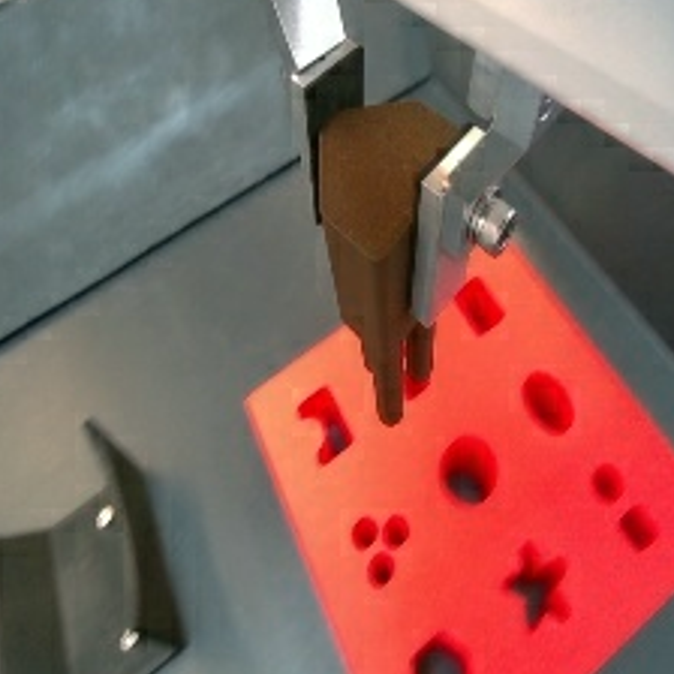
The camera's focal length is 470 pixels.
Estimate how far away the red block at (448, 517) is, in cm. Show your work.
Physical size ≈ 22.6 cm
Edge pixels: (326, 611), (620, 386)
Size in the image = √((620 − 326)² + (611 − 386)²) = 370 px
Distance = focal length × physical size / size in the image = 470 × 22.6 / 370 = 28.7 cm
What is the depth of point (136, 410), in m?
0.413
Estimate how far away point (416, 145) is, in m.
0.130
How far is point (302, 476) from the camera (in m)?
0.319
